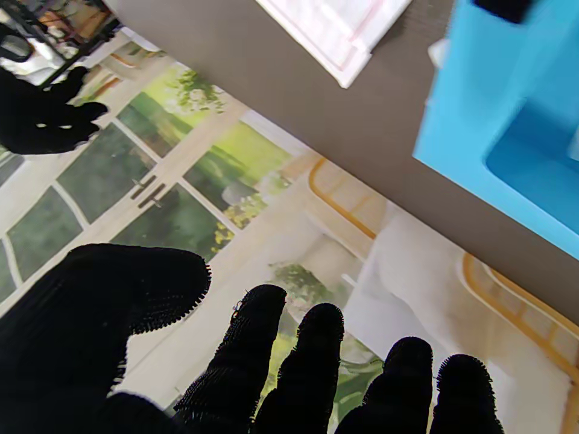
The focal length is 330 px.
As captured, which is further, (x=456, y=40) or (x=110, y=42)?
(x=110, y=42)

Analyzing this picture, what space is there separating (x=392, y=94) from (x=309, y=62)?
119 mm

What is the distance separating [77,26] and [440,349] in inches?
115.97

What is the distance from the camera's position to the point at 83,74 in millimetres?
331

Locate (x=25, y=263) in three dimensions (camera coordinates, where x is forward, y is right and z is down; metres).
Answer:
(0.665, -0.555, 0.098)

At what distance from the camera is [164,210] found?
0.63 meters

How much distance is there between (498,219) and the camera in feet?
1.24

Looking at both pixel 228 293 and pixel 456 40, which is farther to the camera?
pixel 228 293

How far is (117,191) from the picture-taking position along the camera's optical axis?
27.10 inches

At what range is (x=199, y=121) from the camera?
723 millimetres

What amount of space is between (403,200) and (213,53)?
433 millimetres

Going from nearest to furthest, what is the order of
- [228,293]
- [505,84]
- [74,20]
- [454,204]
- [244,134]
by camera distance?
[505,84] → [454,204] → [228,293] → [244,134] → [74,20]

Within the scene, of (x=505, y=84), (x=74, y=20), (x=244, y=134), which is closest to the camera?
(x=505, y=84)

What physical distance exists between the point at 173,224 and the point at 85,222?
222mm

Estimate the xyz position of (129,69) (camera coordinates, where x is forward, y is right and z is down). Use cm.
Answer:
(89.3, -43.5, -39.9)

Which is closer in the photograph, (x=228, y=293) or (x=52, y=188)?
(x=228, y=293)

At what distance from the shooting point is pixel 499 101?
0.17 metres

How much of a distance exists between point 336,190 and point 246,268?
0.20 m

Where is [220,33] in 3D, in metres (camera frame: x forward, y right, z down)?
(0.530, -0.110, -0.290)

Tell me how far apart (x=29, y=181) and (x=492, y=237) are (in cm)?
97.3

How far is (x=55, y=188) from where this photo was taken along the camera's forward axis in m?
0.75

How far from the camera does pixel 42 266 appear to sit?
64.9 cm

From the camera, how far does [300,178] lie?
599 millimetres
